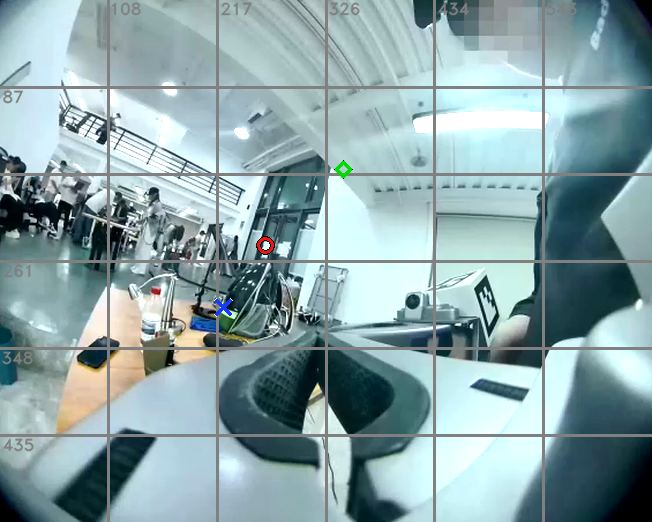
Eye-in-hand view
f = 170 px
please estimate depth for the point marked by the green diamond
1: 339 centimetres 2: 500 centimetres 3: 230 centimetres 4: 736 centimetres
3

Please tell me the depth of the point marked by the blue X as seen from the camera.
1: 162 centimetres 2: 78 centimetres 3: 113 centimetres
2

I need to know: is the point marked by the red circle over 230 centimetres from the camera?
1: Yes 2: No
1

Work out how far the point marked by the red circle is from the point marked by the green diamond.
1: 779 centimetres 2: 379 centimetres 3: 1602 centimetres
2

